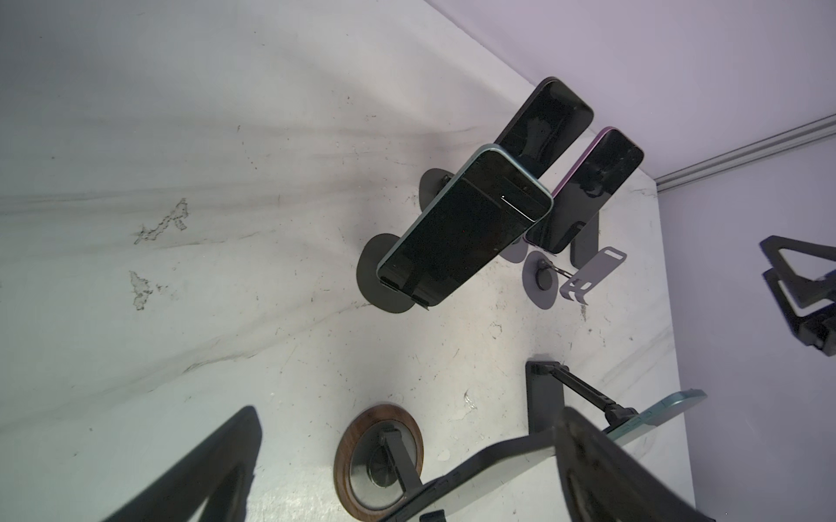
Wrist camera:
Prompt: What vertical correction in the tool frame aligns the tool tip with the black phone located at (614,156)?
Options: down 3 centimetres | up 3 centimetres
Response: up 3 centimetres

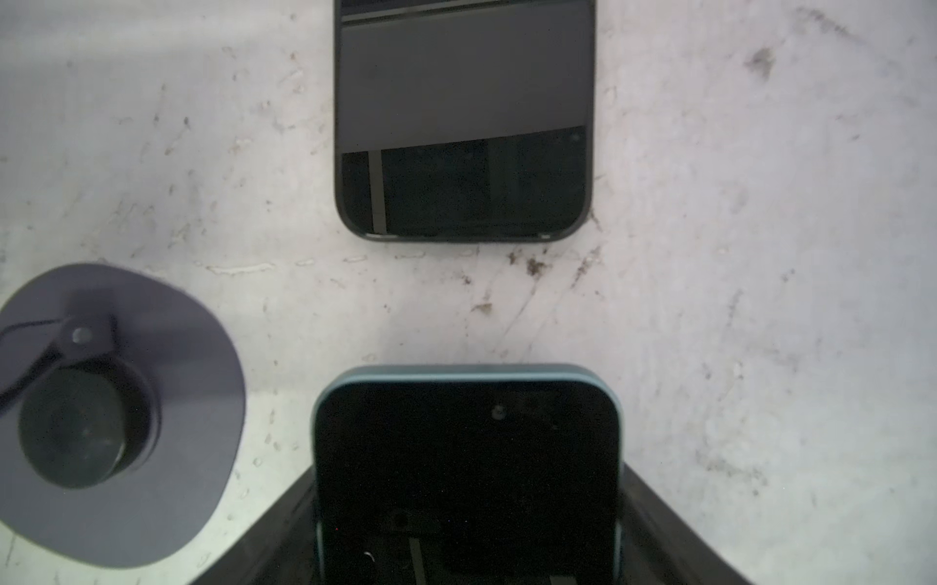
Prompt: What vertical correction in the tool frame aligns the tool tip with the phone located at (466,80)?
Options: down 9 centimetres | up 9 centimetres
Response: up 9 centimetres

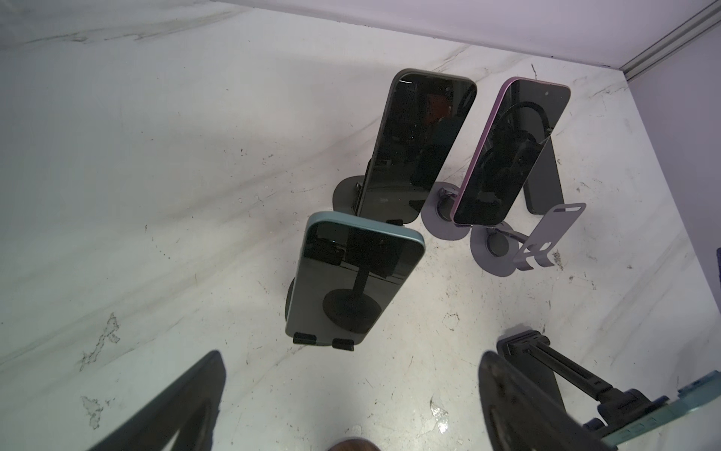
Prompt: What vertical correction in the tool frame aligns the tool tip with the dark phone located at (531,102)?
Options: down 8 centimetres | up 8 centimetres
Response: up 8 centimetres

